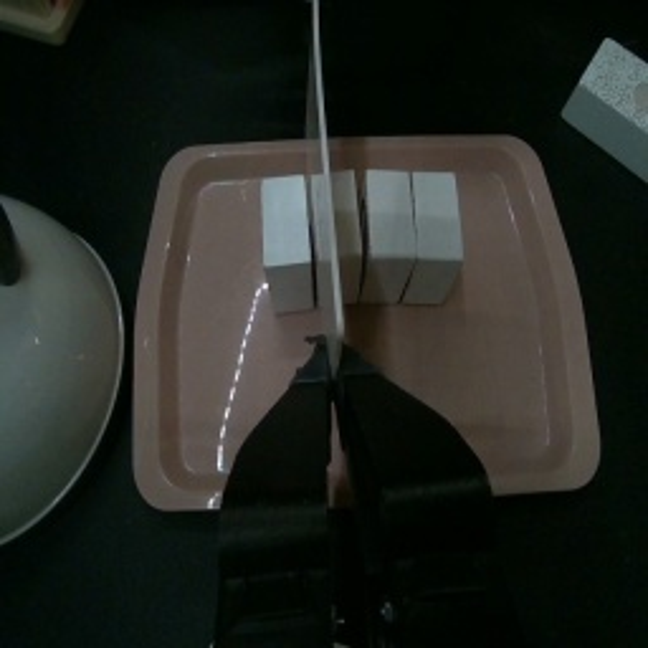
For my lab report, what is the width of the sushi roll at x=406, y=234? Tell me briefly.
It's about 0.8 inches across.
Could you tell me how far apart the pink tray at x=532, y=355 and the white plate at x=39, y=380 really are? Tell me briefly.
About 8.7 inches apart.
